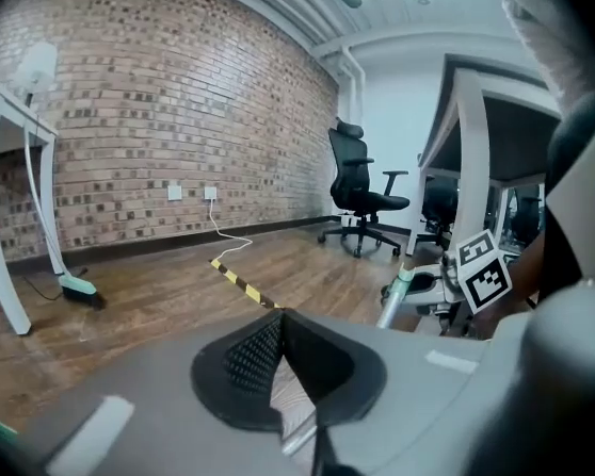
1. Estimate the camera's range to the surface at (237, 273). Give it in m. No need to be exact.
~0.8 m.
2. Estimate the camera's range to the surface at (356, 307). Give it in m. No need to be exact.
~0.6 m.
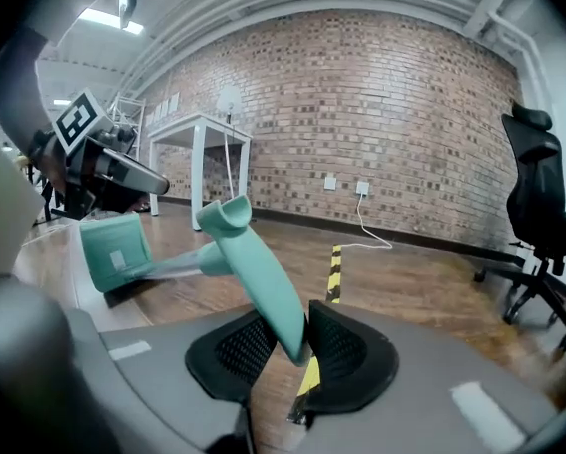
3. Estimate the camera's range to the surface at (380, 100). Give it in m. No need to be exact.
~0.8 m.
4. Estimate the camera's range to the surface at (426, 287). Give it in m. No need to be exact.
~0.5 m.
